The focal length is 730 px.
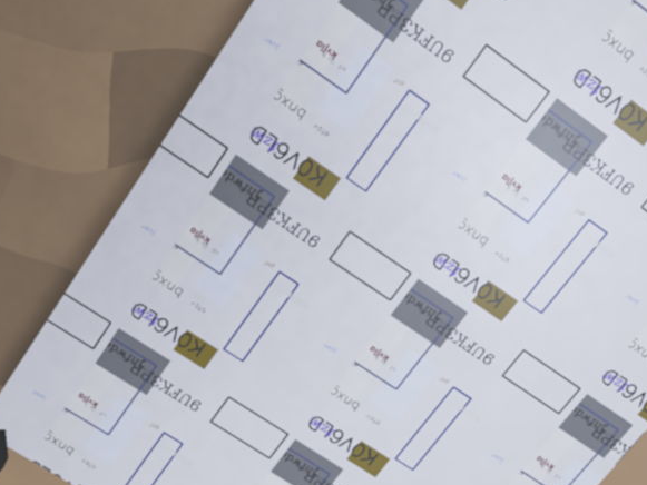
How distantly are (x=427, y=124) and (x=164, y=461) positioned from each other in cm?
11.4

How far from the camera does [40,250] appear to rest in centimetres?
19.5

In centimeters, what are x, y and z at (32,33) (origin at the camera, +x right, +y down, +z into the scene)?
(-7.2, -5.2, 18.0)

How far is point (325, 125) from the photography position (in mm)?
174

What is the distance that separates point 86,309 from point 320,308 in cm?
6.0

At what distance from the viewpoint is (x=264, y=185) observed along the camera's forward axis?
0.583 ft

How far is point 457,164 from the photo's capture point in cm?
17.6

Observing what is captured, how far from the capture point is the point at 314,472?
0.651 ft

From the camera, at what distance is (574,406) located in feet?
0.63

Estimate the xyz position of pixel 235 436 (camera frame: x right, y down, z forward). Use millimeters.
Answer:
(-24, 52, 196)

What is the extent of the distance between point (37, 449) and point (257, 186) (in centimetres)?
9.5

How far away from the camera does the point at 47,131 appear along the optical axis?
7.34 inches

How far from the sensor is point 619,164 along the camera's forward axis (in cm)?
17.5
